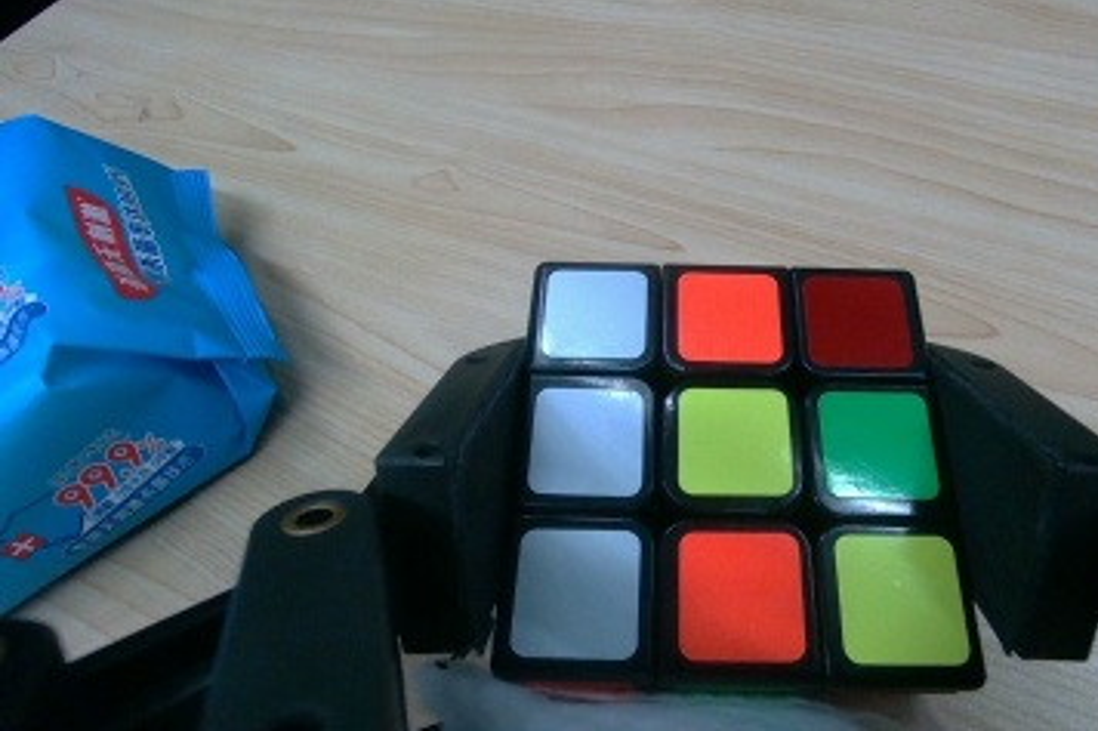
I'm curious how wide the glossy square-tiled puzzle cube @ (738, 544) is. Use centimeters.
5.7
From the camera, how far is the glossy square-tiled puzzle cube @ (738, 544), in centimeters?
8.6
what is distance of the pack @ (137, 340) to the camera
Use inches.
6.4
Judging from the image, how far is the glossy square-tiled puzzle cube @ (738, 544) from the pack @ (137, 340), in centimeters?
16.0
